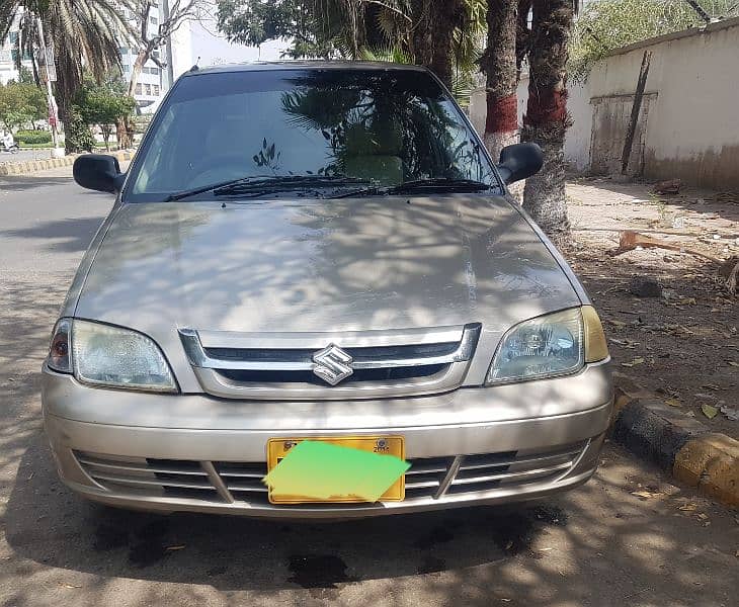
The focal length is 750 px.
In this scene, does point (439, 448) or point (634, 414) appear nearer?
point (439, 448)

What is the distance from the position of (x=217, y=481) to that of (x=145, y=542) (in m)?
0.66

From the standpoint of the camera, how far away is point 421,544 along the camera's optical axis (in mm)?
2703

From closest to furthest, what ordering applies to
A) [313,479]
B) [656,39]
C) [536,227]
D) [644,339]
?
[313,479]
[536,227]
[644,339]
[656,39]

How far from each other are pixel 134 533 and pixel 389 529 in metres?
0.94

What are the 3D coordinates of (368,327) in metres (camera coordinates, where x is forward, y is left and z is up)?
(2.29, 0.00, -0.07)

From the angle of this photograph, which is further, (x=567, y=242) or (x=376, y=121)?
(x=567, y=242)

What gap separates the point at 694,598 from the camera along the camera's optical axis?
2.42 meters

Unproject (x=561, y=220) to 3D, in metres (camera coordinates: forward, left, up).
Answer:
(7.91, -2.02, 0.88)

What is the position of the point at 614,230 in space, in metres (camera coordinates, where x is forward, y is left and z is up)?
(9.36, -3.06, 0.91)

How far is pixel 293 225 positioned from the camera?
2.94m

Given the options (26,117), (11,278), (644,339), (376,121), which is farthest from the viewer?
(26,117)

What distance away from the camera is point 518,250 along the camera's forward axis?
9.22 ft

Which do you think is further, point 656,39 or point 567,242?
point 656,39

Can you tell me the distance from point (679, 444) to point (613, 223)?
7257 millimetres

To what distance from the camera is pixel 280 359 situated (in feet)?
7.38

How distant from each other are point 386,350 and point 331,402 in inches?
8.9

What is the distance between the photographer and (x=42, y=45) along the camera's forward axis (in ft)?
87.1

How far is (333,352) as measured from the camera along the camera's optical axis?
2244 mm

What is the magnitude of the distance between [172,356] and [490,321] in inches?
39.0

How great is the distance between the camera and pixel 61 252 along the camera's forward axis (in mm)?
8695

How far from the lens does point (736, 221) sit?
9.48 meters

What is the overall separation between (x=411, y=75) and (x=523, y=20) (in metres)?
5.81
